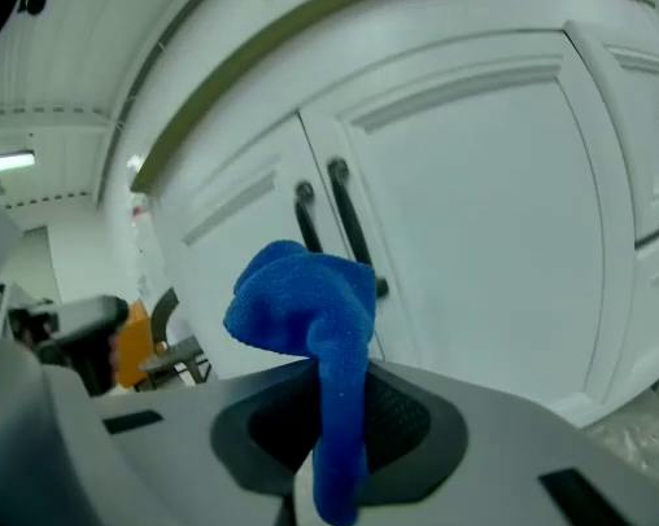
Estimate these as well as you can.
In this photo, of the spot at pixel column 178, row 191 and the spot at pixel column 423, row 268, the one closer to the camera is the spot at pixel column 423, row 268.
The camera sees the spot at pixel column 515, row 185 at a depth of 0.11 meters.
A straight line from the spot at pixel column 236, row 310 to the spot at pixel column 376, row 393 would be 0.07 meters long.
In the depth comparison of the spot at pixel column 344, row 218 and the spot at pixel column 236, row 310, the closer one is the spot at pixel column 236, row 310.
